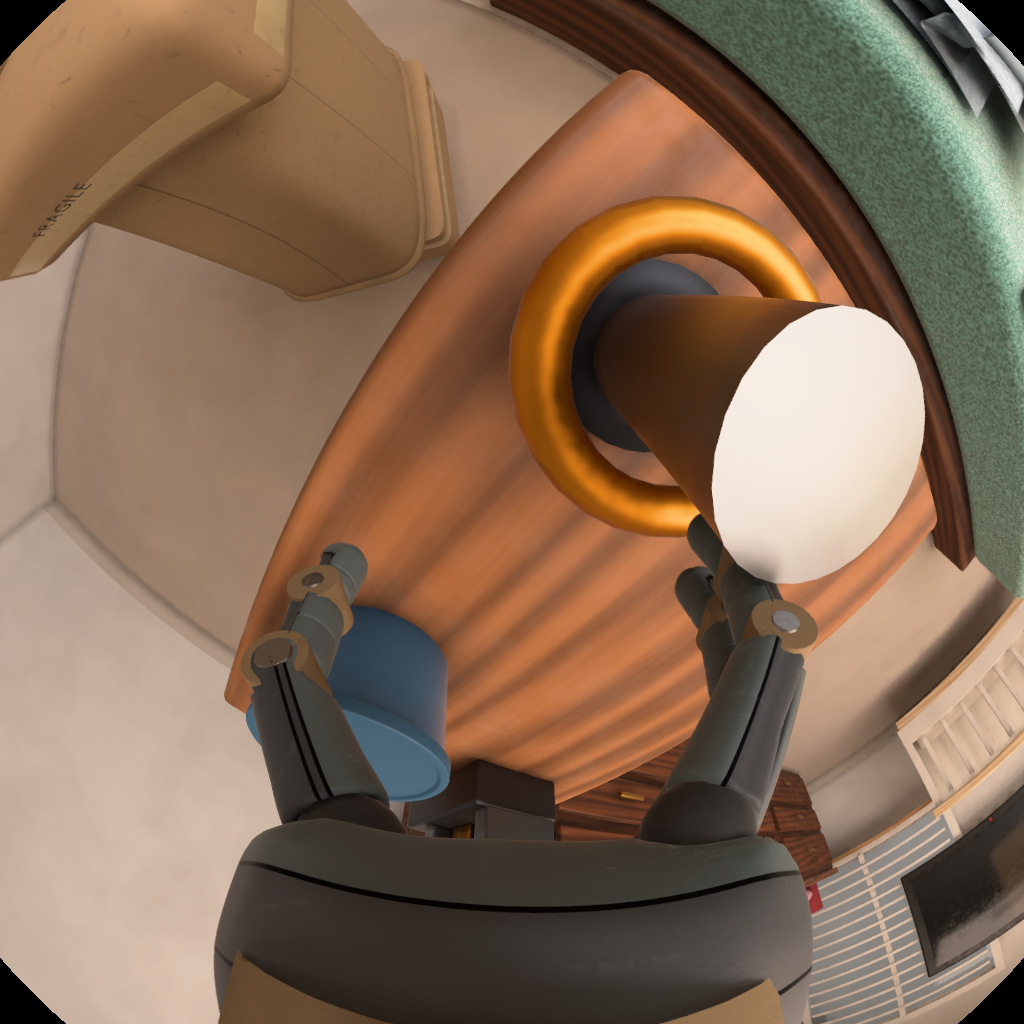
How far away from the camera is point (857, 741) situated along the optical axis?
6.826 ft

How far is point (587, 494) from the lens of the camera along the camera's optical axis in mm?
135

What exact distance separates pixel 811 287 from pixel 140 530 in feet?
6.298

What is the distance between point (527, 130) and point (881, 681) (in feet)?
10.293

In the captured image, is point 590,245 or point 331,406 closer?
point 590,245

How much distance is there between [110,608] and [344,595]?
6.493 feet

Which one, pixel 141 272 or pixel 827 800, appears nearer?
pixel 141 272

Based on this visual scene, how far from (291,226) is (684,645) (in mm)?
587

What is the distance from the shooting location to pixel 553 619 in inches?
9.79

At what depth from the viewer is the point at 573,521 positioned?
0.704 feet

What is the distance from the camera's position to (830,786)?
2.215 meters

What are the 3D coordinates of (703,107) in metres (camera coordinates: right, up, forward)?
(0.400, 0.846, 0.484)

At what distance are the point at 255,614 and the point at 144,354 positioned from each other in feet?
4.140

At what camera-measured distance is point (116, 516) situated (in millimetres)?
1134

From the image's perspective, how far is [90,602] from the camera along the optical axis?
1.037 m

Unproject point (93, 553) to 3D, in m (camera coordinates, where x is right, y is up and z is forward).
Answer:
(-1.915, -0.190, 1.163)

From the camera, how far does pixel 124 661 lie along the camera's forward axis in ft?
3.379

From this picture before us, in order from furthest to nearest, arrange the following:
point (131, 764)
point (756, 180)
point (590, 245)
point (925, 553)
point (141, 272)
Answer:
point (925, 553), point (131, 764), point (141, 272), point (756, 180), point (590, 245)

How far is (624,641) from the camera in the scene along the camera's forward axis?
0.259m

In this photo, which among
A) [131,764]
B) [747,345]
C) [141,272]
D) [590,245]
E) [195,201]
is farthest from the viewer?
[131,764]

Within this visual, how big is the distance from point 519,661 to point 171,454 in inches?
54.41

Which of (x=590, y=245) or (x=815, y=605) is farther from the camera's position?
(x=815, y=605)

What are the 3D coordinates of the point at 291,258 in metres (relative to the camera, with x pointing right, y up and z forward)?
(-0.312, 0.358, 0.442)
